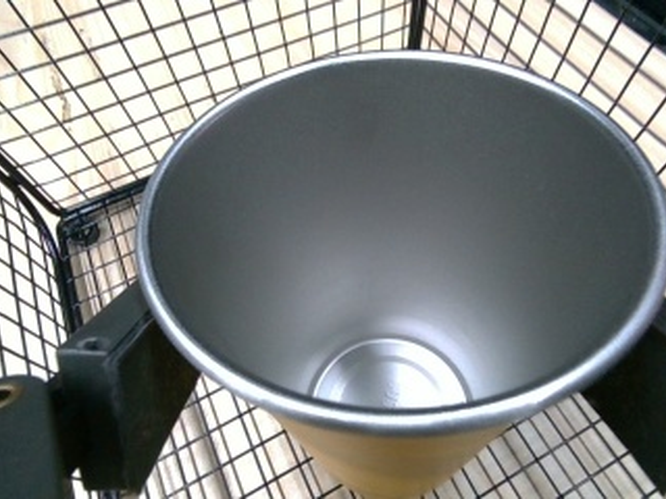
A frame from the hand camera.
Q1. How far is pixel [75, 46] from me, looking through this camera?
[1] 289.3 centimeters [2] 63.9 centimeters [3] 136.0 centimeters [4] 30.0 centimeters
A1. 4

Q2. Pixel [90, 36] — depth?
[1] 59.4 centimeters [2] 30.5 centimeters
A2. 2

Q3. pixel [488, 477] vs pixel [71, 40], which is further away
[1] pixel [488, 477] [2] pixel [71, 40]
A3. 2

